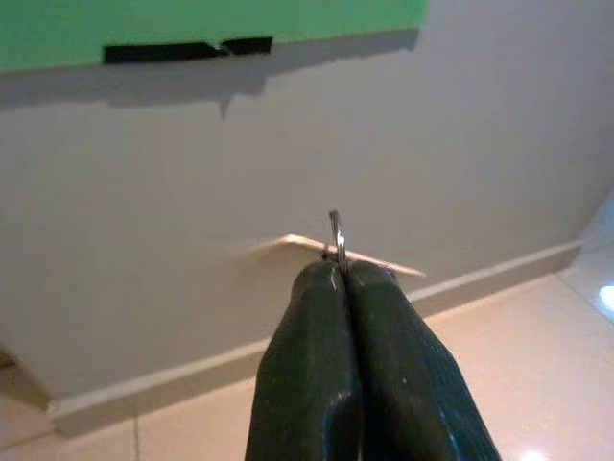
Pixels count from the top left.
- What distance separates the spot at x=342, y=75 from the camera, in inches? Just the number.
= 18.7
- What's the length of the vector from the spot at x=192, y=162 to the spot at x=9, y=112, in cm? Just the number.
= 18.7
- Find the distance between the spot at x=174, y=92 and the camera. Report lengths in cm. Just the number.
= 42.6
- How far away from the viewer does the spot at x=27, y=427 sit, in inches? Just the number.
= 30.8
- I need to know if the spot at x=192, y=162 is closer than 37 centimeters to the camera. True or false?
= false
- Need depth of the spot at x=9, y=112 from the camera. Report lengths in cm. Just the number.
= 39.1
